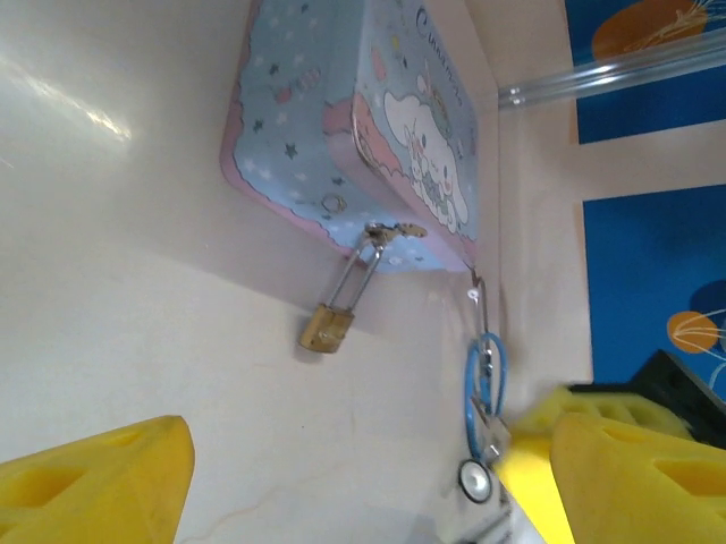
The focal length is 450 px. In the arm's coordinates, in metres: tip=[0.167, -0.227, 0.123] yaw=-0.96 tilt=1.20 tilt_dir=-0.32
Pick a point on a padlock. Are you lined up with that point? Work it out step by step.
Padlock: pixel (329, 325)
Going straight down, the gripper lands at: (64, 404)
Offset right in the image ≈ 0.128 m
Offset up in the image ≈ 0.026 m
Image right, in the arm's axes = (cos(yaw), sin(yaw)) = (cos(-0.96), sin(-0.96)) = (0.574, -0.819)
Image up, in the arm's axes = (-sin(yaw), cos(yaw)) = (0.819, 0.574)
Move = offset right × image right + offset up × image up = 0.128 × (0.574, -0.819) + 0.026 × (0.819, 0.574) = (0.095, -0.090) m
New position = tip + move = (0.167, -0.227) + (0.095, -0.090) = (0.262, -0.317) m
Distance to move = √(0.095² + (-0.090)²) = 0.131 m
Lined up (within 0.02 m)? 0.131 ≥ 0.02, so no
